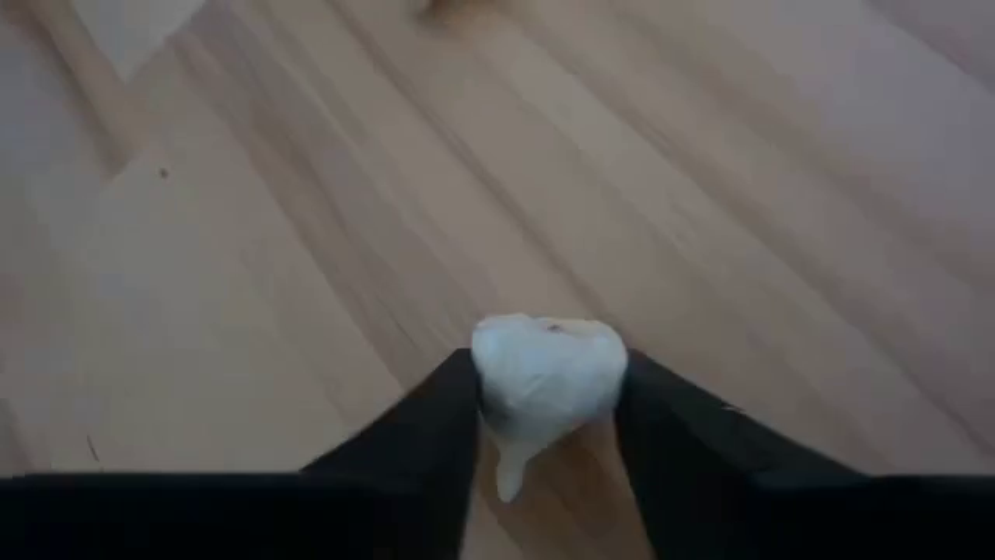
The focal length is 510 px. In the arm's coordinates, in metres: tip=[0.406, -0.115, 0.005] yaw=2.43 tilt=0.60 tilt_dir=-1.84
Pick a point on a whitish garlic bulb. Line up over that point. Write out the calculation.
Whitish garlic bulb: pixel (548, 371)
Going straight down, the gripper lands at: (551, 369)
Offset right in the image ≈ 0.002 m
Offset up in the image ≈ -0.001 m
Image right, in the arm's axes = (cos(yaw), sin(yaw)) = (cos(2.43), sin(2.43)) = (-0.757, 0.653)
Image up, in the arm's axes = (-sin(yaw), cos(yaw)) = (-0.653, -0.757)
Move = offset right × image right + offset up × image up = 0.002 × (-0.757, 0.653) + (-0.001) × (-0.653, -0.757) = (-0.001, 0.002) m
Goal = tip + move = (0.406, -0.115) + (-0.001, 0.002) = (0.405, -0.113) m
Distance to move = √((-0.001)² + 0.002²) = 0.002 m
Lined up already (within 0.02 m)? 0.002 < 0.02, so yes
